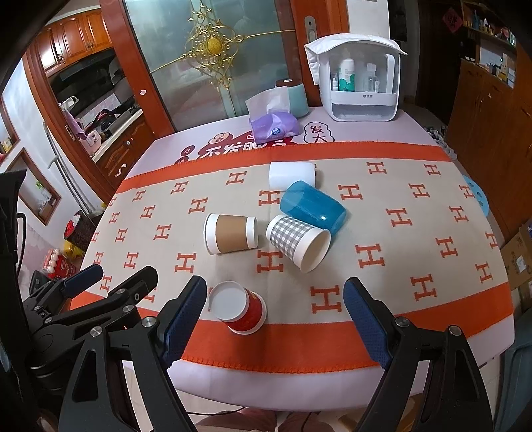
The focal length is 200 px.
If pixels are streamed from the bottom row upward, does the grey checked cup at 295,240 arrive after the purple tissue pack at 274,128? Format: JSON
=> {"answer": "no"}
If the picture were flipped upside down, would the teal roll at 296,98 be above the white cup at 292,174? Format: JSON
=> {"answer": "no"}
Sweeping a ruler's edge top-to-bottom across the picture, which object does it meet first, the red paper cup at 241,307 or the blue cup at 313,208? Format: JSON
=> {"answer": "the blue cup"}
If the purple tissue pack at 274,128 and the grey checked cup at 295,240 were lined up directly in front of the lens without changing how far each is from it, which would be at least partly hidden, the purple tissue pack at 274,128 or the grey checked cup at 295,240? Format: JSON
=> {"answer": "the purple tissue pack"}
